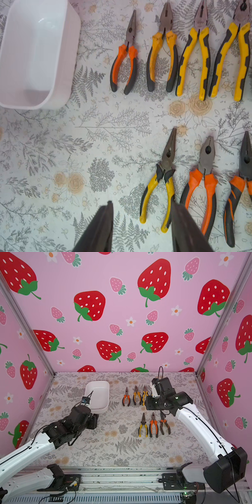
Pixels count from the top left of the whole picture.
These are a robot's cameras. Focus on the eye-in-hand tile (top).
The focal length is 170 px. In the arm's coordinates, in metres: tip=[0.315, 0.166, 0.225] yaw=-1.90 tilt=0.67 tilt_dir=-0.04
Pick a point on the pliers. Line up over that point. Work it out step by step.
Pliers: at (241, 17)
Where the gripper would land: (167, 173)
Offset right in the picture ≈ 0.133 m
Offset up in the picture ≈ 0.248 m
Picture right, in the arm's axes = (cos(yaw), sin(yaw)) = (cos(-1.90), sin(-1.90)) = (-0.323, -0.946)
Picture up, in the arm's axes = (-sin(yaw), cos(yaw)) = (0.946, -0.323)
Move = offset right · picture right + offset up · picture up = 0.133 · (-0.323, -0.946) + 0.248 · (0.946, -0.323) = (0.192, -0.206) m
Goal = tip + move = (0.315, 0.166) + (0.192, -0.206) = (0.507, -0.040) m
Length of the move = √(0.192² + (-0.206)²) = 0.282 m
Lined up before moving (within 0.02 m)? 0.282 ≥ 0.02, so no
